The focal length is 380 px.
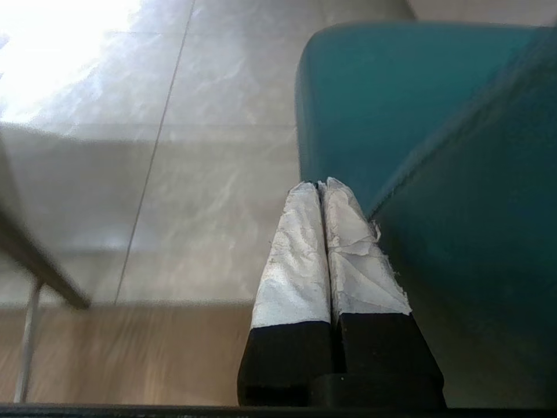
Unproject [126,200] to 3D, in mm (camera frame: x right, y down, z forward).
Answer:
(-392, -23, 979)

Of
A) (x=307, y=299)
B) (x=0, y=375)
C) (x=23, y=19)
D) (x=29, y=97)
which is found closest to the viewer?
(x=307, y=299)

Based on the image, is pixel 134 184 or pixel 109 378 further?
pixel 134 184

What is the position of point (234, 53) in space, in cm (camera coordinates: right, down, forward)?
(-16.7, -59.7, 145.2)

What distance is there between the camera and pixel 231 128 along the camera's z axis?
3.853 ft

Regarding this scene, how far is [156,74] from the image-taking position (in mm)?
1339

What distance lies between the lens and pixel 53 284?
0.68 m

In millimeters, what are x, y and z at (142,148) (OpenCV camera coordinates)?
(-393, -174, 1101)

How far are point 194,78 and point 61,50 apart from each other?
53.0cm

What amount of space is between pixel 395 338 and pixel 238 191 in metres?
0.95

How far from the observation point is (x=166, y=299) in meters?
0.81

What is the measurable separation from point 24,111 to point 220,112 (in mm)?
607

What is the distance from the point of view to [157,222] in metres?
0.94

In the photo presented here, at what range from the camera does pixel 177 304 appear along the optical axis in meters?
0.81

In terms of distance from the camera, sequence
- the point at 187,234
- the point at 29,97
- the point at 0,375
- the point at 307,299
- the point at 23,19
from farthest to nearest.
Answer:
the point at 23,19 > the point at 29,97 > the point at 187,234 > the point at 0,375 > the point at 307,299

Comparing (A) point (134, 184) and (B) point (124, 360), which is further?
(A) point (134, 184)

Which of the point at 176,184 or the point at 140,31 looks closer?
the point at 176,184

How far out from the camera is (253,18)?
163.2cm

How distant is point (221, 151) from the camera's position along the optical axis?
1109 millimetres

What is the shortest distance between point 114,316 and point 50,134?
2.133ft

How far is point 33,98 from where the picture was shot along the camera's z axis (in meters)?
1.22

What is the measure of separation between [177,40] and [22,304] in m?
1.12

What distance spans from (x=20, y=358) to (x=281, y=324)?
845mm
